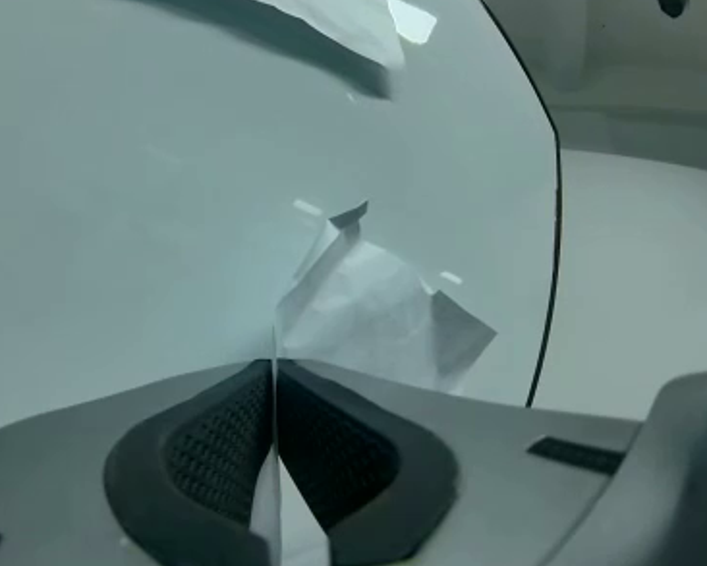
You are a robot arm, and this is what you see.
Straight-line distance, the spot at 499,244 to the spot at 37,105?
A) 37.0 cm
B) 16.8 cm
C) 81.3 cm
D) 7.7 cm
A)
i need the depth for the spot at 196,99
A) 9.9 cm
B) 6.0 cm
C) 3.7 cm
A)
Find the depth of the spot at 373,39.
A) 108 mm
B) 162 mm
B)
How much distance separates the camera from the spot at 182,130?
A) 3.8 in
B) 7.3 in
A)
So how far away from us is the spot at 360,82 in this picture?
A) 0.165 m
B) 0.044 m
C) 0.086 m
A)
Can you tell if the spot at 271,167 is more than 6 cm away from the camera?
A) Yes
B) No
A)
